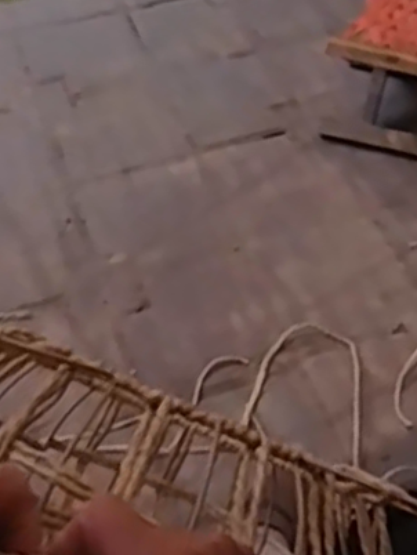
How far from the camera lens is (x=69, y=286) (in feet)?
3.870

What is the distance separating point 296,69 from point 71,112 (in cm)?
40.2

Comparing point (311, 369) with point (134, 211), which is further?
point (134, 211)

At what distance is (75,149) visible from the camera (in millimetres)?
1368

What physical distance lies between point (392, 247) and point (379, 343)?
0.601ft

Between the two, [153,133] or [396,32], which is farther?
[153,133]

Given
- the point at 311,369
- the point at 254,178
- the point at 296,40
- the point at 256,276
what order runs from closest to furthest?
the point at 311,369, the point at 256,276, the point at 254,178, the point at 296,40

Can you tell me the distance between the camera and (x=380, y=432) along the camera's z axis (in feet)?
3.380

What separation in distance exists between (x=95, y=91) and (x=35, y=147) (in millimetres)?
162

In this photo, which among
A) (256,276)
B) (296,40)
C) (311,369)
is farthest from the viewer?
(296,40)

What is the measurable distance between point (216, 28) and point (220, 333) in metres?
0.695

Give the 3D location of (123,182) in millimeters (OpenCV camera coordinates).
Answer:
(-133, -149, 1325)

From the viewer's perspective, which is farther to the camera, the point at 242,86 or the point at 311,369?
the point at 242,86

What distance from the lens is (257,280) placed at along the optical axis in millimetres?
1202

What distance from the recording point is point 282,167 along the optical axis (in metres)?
1.344

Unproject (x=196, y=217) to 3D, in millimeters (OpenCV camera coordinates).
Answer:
(-18, -92, 1281)

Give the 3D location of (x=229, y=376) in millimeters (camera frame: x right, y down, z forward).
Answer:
(27, 123, 1073)

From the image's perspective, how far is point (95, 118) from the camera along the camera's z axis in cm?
140.9

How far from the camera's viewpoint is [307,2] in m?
1.634

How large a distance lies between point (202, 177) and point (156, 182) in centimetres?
7.2

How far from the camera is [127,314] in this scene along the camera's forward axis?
1151 millimetres

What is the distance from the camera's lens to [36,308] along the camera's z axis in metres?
1.140

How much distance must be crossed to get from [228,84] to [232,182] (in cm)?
23.2
